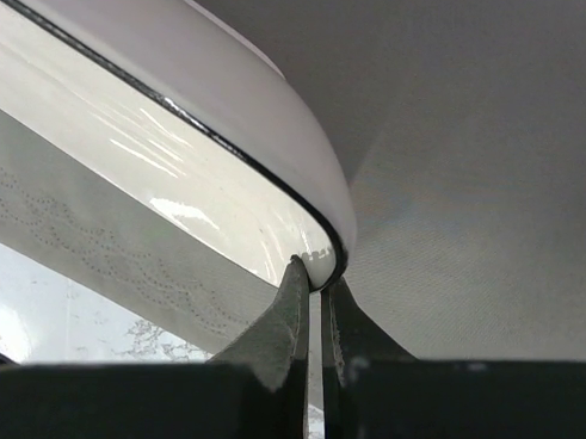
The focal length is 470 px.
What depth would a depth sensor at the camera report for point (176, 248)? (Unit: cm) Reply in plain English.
Close to 24.3 centimetres.

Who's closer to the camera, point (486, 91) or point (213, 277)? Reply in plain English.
Point (486, 91), it seems.

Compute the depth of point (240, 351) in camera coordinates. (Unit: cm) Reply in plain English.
8.4 centimetres from the camera.

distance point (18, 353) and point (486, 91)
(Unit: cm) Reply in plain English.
I get 41.4 centimetres.

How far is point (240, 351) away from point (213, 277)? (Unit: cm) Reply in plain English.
Straight line: 16.3 centimetres.

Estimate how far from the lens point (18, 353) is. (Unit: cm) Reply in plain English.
40.0 centimetres, roughly.

